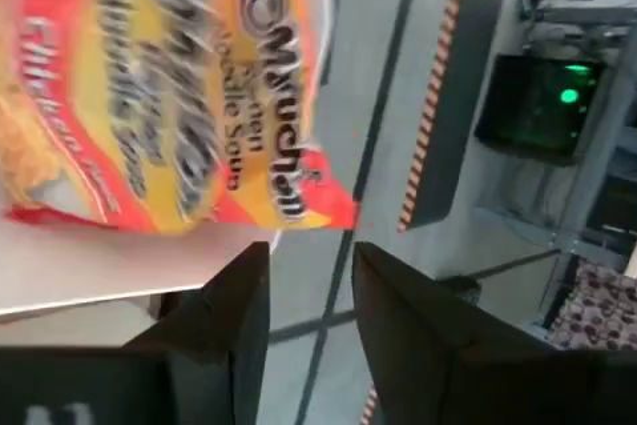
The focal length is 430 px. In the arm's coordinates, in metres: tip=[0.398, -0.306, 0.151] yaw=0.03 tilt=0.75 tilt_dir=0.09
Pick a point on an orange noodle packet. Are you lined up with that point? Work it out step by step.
Orange noodle packet: at (141, 92)
Spot straight below the gripper: (175, 196)
Offset right in the image ≈ -0.009 m
Offset up in the image ≈ 0.037 m
Image right, in the arm's axes = (cos(yaw), sin(yaw)) = (cos(0.03), sin(0.03)) = (1.000, 0.030)
Image up, in the arm's axes = (-sin(yaw), cos(yaw)) = (-0.030, 1.000)
Move = offset right * image right + offset up * image up = -0.009 * (1.000, 0.030) + 0.037 * (-0.030, 1.000) = (-0.010, 0.037) m
Goal = tip + move = (0.398, -0.306) + (-0.010, 0.037) = (0.388, -0.269) m
Length of the move = sqrt((-0.010)^2 + 0.037^2) = 0.038 m
Lined up (within 0.02 m)? 0.038 >= 0.02, so no
